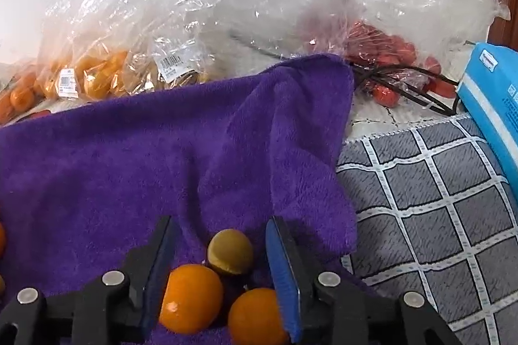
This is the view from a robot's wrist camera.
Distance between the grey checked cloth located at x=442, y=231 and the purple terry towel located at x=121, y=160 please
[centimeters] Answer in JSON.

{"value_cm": 24.3}

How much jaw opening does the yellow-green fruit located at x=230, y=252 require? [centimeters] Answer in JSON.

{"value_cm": 2.4}

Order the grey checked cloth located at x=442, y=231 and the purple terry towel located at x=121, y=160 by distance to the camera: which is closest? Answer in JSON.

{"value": "grey checked cloth"}

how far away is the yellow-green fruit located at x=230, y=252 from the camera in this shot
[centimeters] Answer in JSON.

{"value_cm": 13.9}

